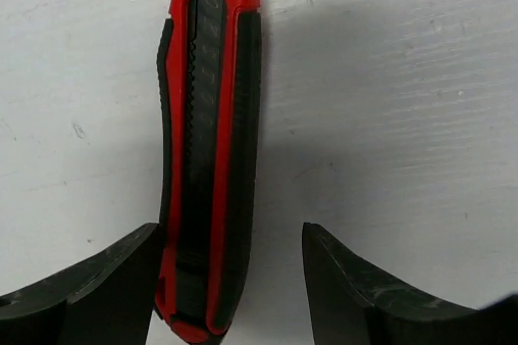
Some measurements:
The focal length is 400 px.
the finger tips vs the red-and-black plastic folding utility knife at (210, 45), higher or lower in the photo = lower
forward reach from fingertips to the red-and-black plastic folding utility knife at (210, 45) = 1 inch
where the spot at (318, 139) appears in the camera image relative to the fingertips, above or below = above
